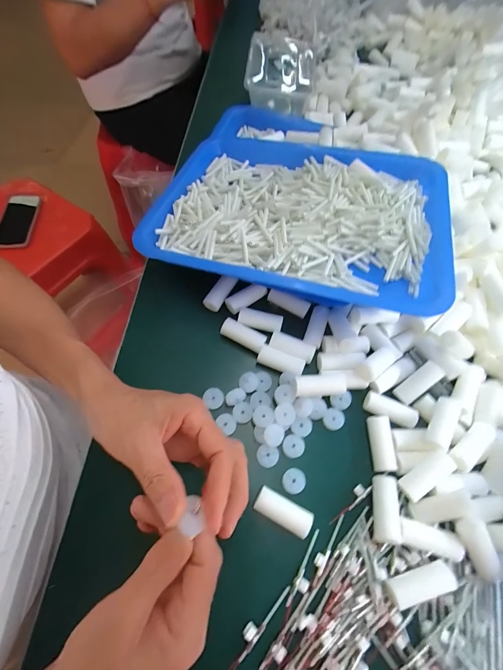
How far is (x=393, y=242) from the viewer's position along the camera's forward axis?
341 mm

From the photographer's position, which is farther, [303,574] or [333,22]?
[333,22]

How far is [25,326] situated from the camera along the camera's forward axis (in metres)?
0.283

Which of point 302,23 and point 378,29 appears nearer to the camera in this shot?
point 302,23

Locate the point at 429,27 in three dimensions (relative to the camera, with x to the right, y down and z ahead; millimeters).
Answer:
(358, -617, 614)

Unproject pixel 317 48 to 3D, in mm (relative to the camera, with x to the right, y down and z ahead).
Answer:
(128, -554, 591)

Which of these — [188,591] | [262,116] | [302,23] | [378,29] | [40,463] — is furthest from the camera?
[378,29]

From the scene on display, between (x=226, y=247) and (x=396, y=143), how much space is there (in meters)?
0.309

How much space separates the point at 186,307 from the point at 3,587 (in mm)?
285

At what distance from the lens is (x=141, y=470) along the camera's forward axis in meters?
0.195

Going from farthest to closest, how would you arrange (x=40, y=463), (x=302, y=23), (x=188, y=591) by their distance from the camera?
(x=302, y=23) > (x=40, y=463) > (x=188, y=591)

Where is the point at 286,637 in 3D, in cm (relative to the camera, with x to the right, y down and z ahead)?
(2.7, 23.9, 24.1)

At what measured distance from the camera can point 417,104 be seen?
50.9 cm

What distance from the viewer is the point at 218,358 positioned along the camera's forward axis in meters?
0.384

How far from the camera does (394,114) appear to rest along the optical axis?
19.51 inches

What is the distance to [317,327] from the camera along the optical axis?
13.89 inches

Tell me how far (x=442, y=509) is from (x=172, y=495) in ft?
0.776

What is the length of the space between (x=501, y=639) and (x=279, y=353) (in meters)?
0.286

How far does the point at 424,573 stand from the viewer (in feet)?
0.819

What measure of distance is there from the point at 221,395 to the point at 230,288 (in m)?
0.126

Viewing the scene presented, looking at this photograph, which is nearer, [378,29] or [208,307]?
[208,307]

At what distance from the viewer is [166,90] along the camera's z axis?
2.559 feet

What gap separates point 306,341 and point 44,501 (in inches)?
10.67
